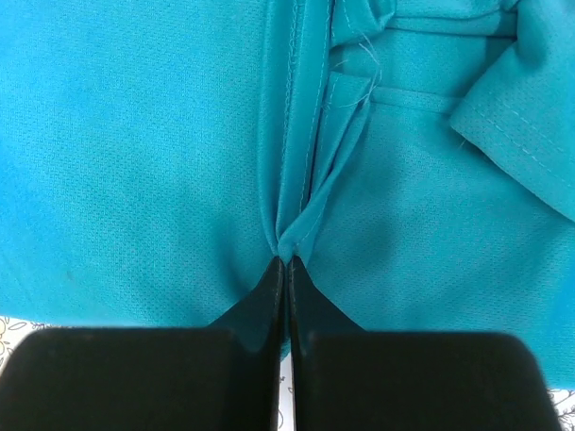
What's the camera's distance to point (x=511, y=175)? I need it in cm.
12.6 cm

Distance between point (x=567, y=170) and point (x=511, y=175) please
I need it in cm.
1.8 cm

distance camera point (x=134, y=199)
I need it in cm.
14.7 cm

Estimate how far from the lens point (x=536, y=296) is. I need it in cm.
13.9 cm

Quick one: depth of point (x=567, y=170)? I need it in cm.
12.2 cm

